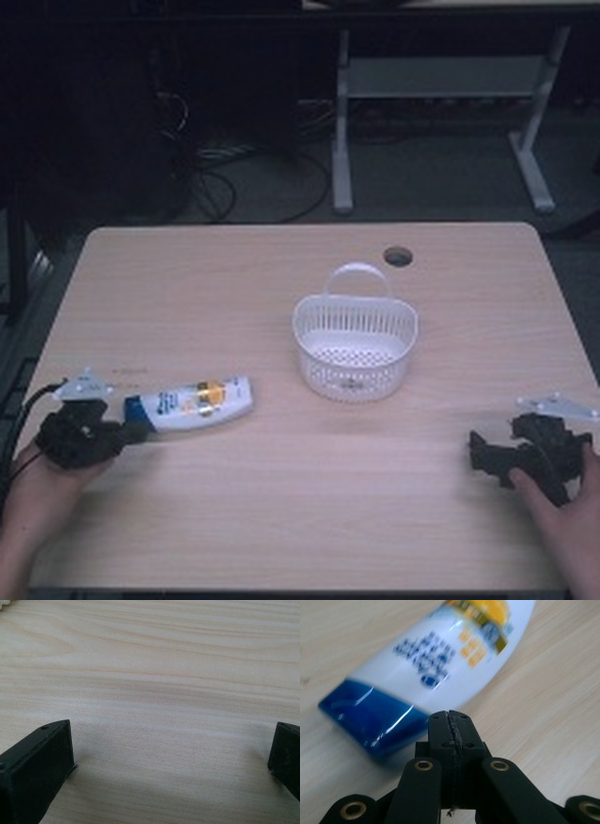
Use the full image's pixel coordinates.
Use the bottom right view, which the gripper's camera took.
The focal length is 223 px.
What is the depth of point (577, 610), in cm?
21.4
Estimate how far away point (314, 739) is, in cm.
13.1
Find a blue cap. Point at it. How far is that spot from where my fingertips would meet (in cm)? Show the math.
Where the fingertips would meet: pixel (446, 729), depth ≈ 11.4 cm
Blue cap: pixel (369, 719), depth ≈ 11.4 cm
Ahead = object depth - fingertip depth = 11.4 - 11.4 = 0.0 cm
Right of the fingertips ≈ -4.0 cm
Down from the fingertips ≈ -0.5 cm
Distance = √(ahead² + right² + down²) = √(0.0² + (-4.0)² + (-0.5)²) = 4.0 cm
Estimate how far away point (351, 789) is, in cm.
12.4
